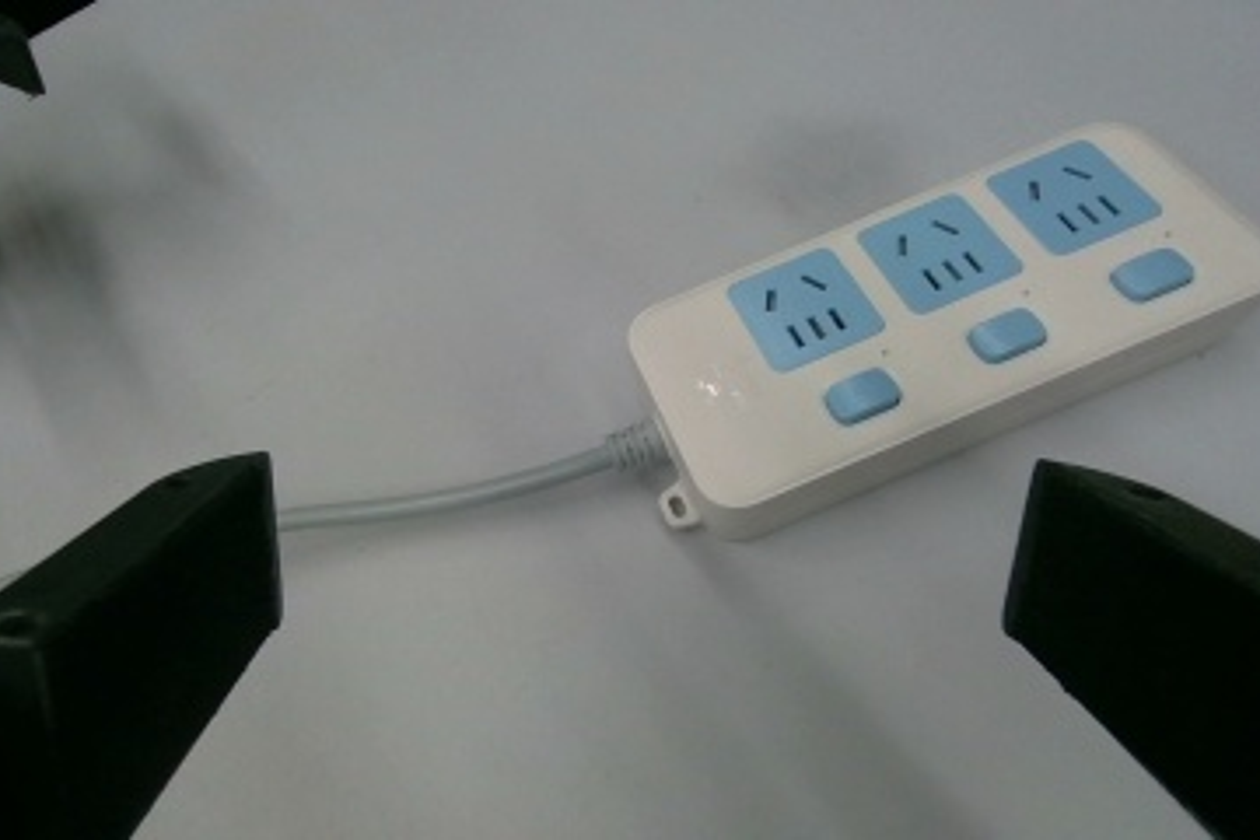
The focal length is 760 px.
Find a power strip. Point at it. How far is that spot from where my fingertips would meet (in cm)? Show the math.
Where the fingertips would meet: pixel (622, 464), depth ≈ 11.2 cm
Power strip: pixel (957, 316), depth ≈ 20.7 cm
Ahead = object depth - fingertip depth = 20.7 - 11.2 = 9.5 cm
Right of the fingertips ≈ 9.9 cm
Down from the fingertips ≈ -3.5 cm
Total distance = √(ahead² + right² + down²) = √(9.5² + 9.9² + (-3.5)²) = 14.2 cm
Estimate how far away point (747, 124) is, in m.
0.296
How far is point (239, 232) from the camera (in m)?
0.330
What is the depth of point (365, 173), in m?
0.330
